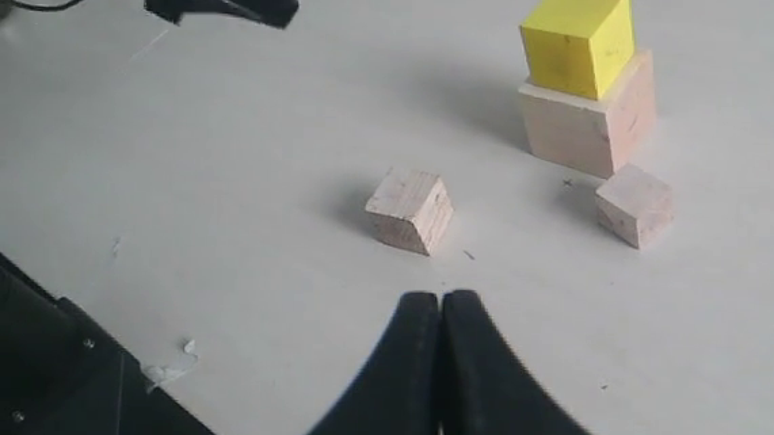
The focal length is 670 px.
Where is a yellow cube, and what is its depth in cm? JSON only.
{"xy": [576, 35], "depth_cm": 48.0}
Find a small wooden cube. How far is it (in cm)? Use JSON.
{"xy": [411, 209], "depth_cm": 53.6}
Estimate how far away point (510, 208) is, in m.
0.571
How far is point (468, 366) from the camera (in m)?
0.090
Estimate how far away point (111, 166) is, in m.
0.789
